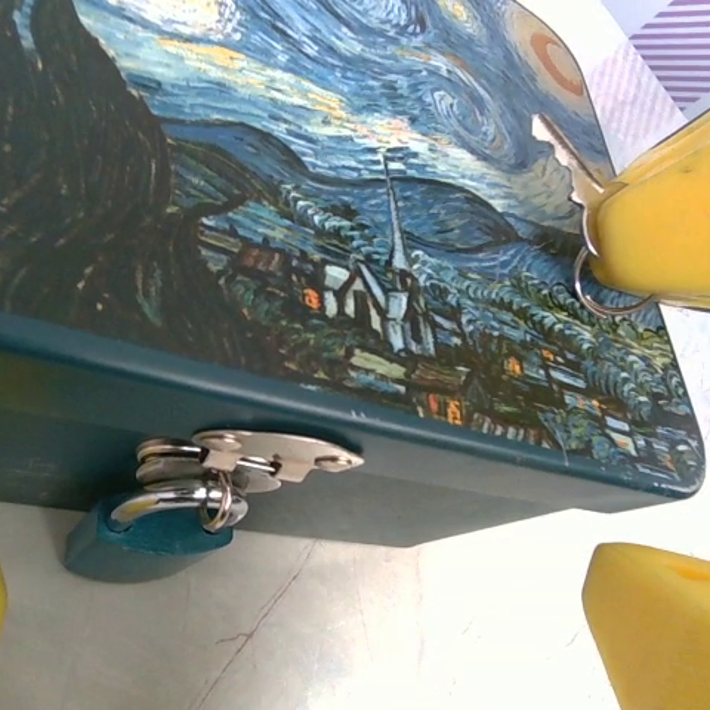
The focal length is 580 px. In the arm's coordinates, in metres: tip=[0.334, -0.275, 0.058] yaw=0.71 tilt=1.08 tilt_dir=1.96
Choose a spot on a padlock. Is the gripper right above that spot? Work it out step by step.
Padlock: pixel (142, 540)
Spot straight below the gripper: (197, 606)
Gap right in the image ~ -0.021 m
Gap up in the image ~ 0.006 m
Image right, in the arm's axes = (cos(yaw), sin(yaw)) = (cos(0.71), sin(0.71)) = (0.758, 0.652)
Image up, in the arm's axes = (-sin(yaw), cos(yaw)) = (-0.652, 0.758)
Move = gap right * image right + gap up * image up = -0.021 * (0.758, 0.652) + 0.006 * (-0.652, 0.758) = (-0.020, -0.009) m
Goal = tip + move = (0.334, -0.275) + (-0.020, -0.009) = (0.314, -0.284) m
Distance to move = sqrt((-0.020)**2 + (-0.009)**2) = 0.022 m
Lined up (within 0.02 m)? 0.022 >= 0.02, so no
